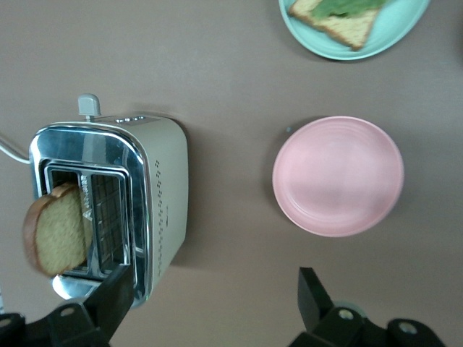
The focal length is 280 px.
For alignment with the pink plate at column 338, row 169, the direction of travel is right.
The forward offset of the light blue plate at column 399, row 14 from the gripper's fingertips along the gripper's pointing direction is 0.240 m.
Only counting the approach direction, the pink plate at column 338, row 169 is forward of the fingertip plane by 0.301 m.
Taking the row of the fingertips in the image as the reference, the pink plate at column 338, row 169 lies above it.
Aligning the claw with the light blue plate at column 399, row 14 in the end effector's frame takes 0.237 m to the right and 0.264 m up.
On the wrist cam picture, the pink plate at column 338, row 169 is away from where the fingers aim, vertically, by 0.048 m up.
